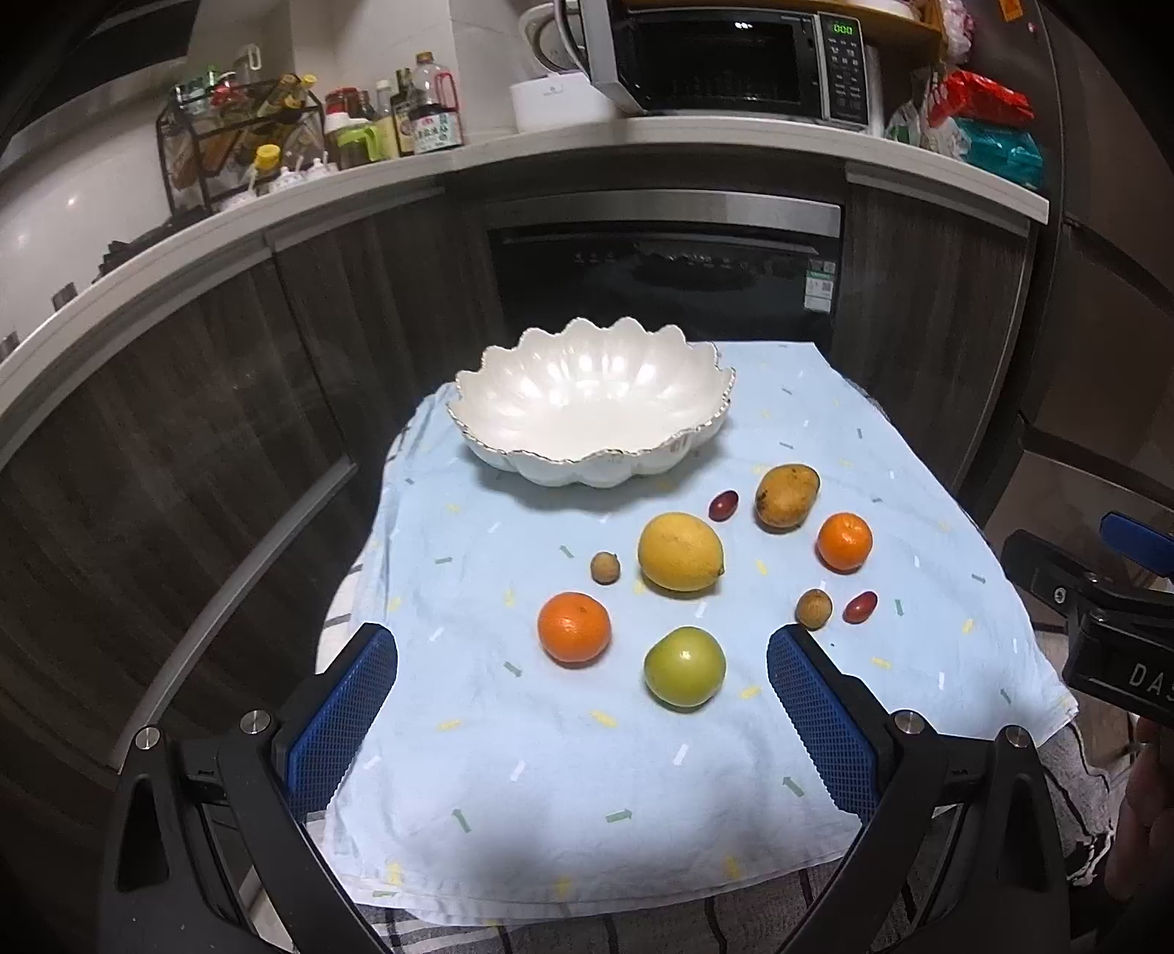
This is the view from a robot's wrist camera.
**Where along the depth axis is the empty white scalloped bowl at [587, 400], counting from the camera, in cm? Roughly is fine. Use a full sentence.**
The range from the camera to the empty white scalloped bowl at [587, 400] is 51cm.

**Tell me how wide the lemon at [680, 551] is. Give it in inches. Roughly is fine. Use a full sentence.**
The width of the lemon at [680, 551] is 2in.

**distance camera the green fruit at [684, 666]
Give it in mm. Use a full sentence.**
The camera is separated from the green fruit at [684, 666] by 228mm.

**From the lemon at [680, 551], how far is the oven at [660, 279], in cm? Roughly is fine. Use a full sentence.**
The 3D distance between the lemon at [680, 551] and the oven at [660, 279] comes to 53cm.

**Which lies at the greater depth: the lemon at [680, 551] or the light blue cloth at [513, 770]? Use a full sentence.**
Comparing the lemon at [680, 551] with the light blue cloth at [513, 770], the object at greater depth is the lemon.

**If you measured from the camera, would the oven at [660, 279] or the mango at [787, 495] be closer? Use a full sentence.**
Weighing the oven at [660, 279] against the mango at [787, 495] for camera distance, the nearer is the mango.

